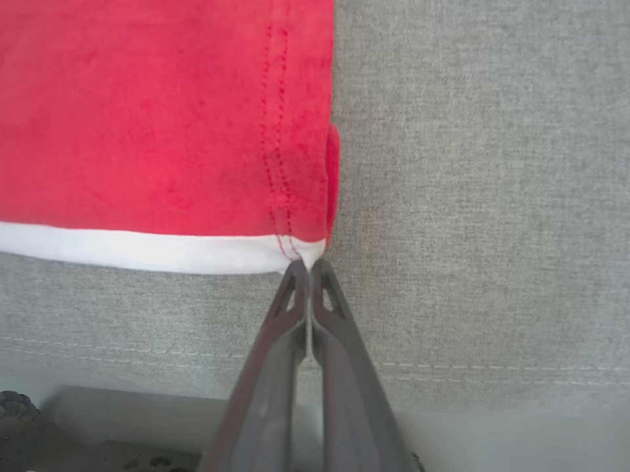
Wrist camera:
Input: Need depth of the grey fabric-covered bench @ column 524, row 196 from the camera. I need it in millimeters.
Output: 97 mm, roughly.
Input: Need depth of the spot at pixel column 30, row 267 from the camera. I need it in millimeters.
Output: 115 mm, roughly.
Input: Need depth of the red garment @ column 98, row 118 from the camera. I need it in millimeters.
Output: 103 mm, roughly.
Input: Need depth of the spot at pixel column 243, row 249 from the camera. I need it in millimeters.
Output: 103 mm, roughly.
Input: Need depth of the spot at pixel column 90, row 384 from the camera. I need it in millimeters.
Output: 123 mm, roughly.
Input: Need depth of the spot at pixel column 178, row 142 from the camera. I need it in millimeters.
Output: 101 mm, roughly.
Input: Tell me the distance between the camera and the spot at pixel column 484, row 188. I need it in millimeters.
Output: 98 mm or so.
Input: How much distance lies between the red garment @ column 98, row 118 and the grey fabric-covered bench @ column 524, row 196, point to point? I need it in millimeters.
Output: Straight line: 137 mm.
